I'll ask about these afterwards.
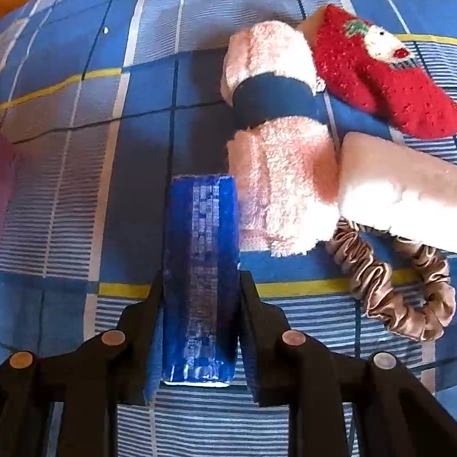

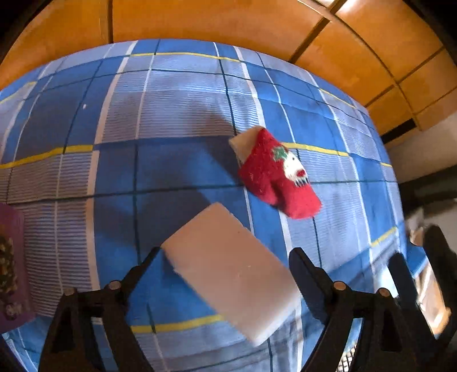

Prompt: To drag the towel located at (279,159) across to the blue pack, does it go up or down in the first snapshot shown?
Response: Down

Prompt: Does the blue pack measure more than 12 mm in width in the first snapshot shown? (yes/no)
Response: Yes

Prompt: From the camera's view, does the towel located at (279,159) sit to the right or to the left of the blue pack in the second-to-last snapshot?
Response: Right

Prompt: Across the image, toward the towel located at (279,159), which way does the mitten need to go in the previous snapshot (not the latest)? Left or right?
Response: Left

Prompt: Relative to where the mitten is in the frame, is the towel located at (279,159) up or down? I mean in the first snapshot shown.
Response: Down

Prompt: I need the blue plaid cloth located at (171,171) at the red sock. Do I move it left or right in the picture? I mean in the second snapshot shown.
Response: Right

